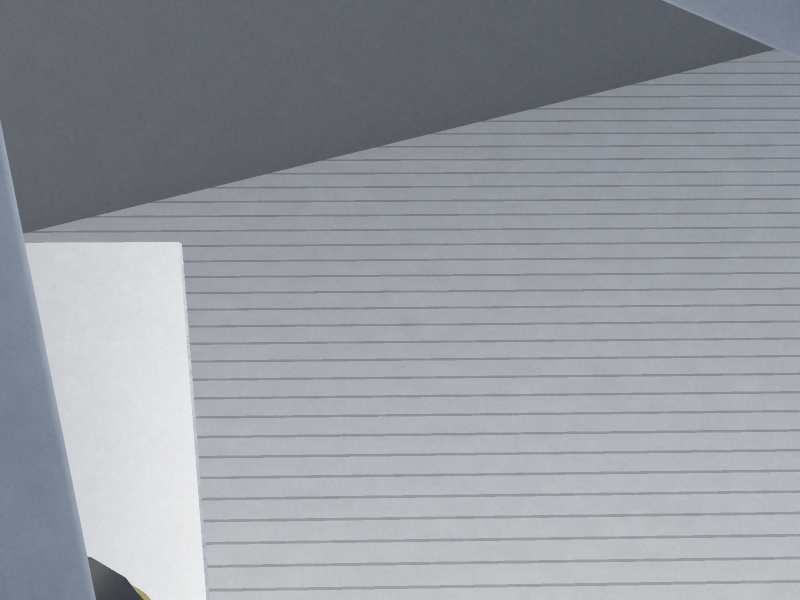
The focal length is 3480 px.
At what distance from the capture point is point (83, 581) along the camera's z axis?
1391 millimetres

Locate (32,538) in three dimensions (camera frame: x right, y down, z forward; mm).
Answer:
(-144, 94, 1368)

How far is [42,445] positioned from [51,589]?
0.059m

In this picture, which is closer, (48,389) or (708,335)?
(48,389)

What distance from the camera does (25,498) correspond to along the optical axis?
136.3 centimetres

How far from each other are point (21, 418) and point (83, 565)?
2.92 inches

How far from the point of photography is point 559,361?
4245 mm

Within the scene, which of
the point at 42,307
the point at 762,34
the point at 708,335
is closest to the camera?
the point at 762,34

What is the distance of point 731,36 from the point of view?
212.12 inches

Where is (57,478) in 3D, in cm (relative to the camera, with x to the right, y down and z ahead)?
(-13.5, 7.0, 137.3)

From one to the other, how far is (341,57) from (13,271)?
3552 millimetres

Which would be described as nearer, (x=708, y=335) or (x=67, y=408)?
(x=67, y=408)

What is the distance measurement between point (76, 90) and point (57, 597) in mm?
3255

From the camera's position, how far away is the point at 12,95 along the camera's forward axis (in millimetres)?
4531

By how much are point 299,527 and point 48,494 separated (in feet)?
7.949

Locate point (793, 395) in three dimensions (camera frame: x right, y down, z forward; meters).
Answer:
(0.471, 0.114, 4.165)

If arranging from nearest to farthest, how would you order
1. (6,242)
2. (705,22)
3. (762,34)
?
(762,34) → (6,242) → (705,22)

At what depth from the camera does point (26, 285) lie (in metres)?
1.354

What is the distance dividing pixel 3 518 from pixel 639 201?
11.380ft

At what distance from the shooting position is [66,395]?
2060 millimetres

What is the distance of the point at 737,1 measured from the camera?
1.224 meters

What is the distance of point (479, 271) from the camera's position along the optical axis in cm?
452.4

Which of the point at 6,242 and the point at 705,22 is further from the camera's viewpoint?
the point at 705,22
